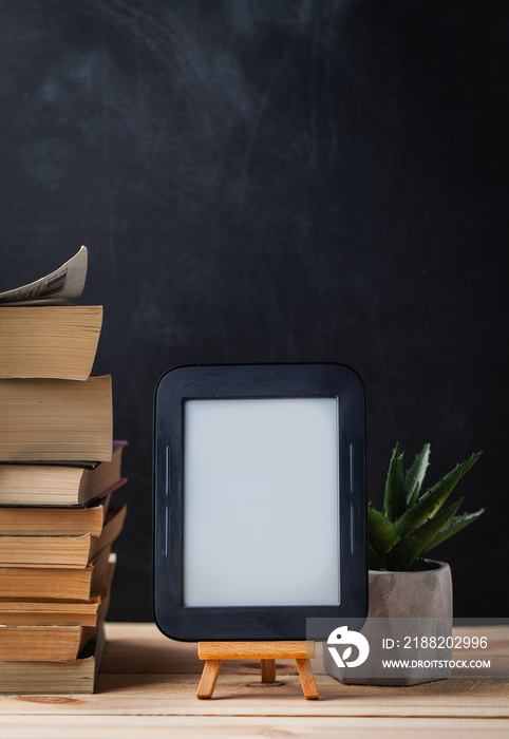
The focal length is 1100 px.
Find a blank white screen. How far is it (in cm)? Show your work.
Pixel: (261, 501)
Edge pixels: (259, 605), (263, 398)
Size in the image = √((263 − 259)² + (605 − 398)²) = 207 px
True size ≈ 12.4 cm
Depth = focal length × true size ÷ size in the image = 1100 × 12.4 ÷ 207 = 65.9 cm
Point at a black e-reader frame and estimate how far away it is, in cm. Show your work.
Pixel: (174, 500)
Edge pixels: (246, 640), (267, 365)
Size in the image = √((267 − 246)² + (640 − 365)²) = 276 px
True size ≈ 16.3 cm
Depth = focal length × true size ÷ size in the image = 1100 × 16.3 ÷ 276 = 65.0 cm
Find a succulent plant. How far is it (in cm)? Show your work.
Pixel: (414, 513)
Edge pixels: (376, 569), (478, 452)
Size in the image = √((478 − 376)² + (569 − 452)²) = 155 px
True size ≈ 9.7 cm
Depth = focal length × true size ÷ size in the image = 1100 × 9.7 ÷ 155 = 68.8 cm
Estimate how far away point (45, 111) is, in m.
0.858
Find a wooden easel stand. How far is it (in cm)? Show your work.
Pixel: (257, 654)
Edge pixels: (199, 657), (309, 662)
Size in the image = √((309 − 199)² + (662 − 657)²) = 110 px
True size ≈ 6.4 cm
Depth = focal length × true size ÷ size in the image = 1100 × 6.4 ÷ 110 = 64.0 cm
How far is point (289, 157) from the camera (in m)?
0.845
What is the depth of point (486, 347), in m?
0.832
